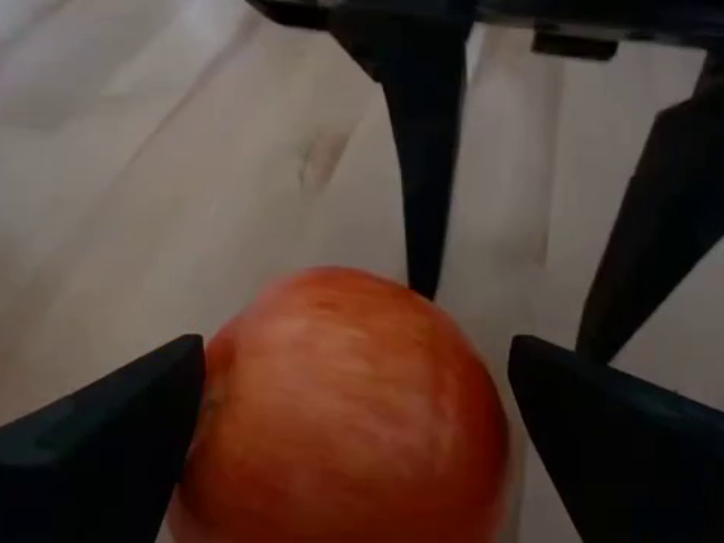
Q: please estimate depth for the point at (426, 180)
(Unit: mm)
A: 123 mm
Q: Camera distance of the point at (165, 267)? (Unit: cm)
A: 18.3 cm
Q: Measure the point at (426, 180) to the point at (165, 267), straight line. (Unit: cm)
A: 11.2 cm
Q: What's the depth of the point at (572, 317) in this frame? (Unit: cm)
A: 18.2 cm
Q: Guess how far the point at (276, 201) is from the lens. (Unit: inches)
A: 8.2 in
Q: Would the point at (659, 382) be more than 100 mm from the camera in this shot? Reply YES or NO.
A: YES
